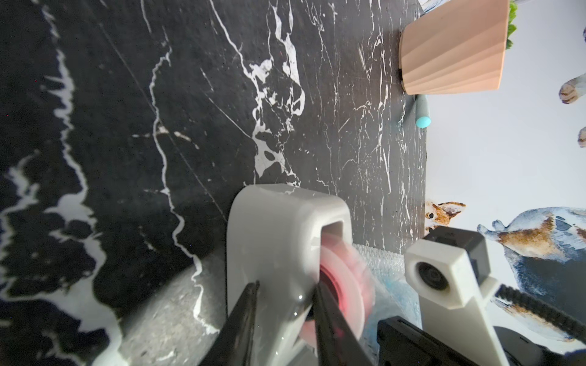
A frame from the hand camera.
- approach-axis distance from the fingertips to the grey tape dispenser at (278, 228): 1.0 centimetres.
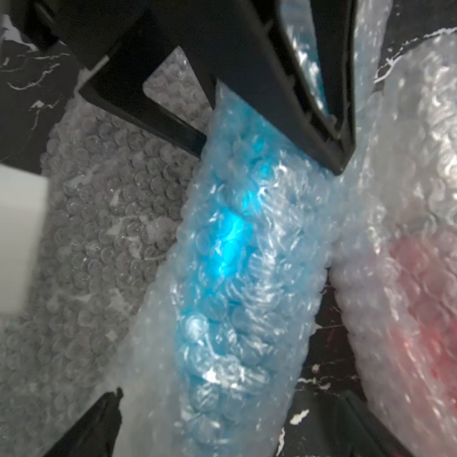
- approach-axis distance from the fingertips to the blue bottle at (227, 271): 2.1 centimetres.
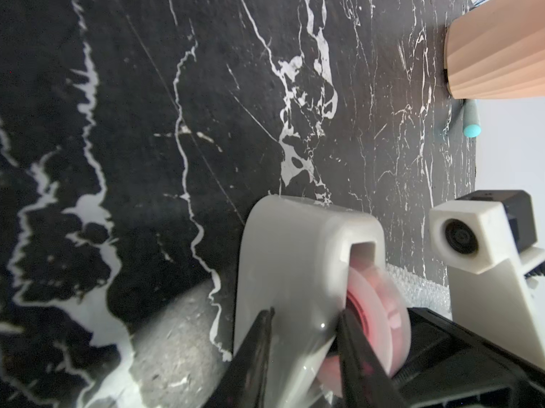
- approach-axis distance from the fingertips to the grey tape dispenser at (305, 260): 0.6 centimetres.
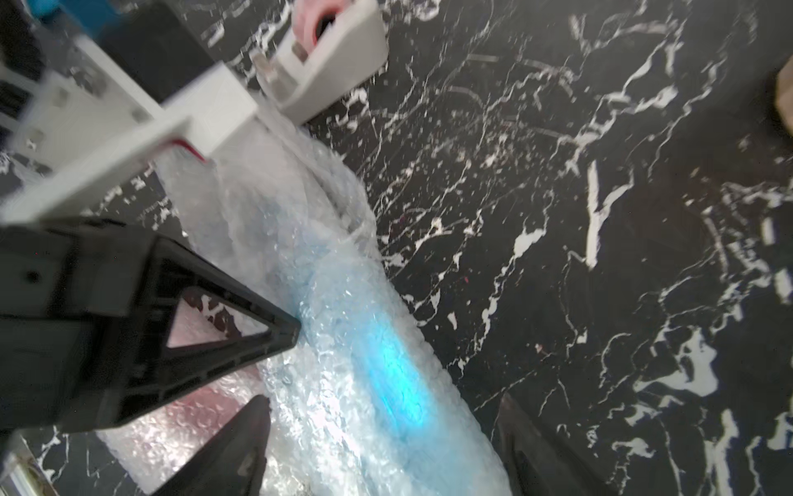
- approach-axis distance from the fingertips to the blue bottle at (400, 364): 4.7 centimetres.
